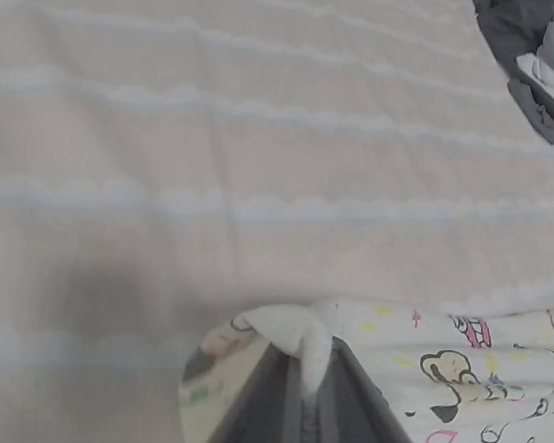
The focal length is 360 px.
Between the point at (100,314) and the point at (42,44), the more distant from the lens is the point at (42,44).
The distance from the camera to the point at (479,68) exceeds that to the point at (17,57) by 21 centimetres.
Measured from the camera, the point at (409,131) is 29 centimetres away.
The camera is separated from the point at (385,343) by 18 centimetres.
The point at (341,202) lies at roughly 23 centimetres from the camera.
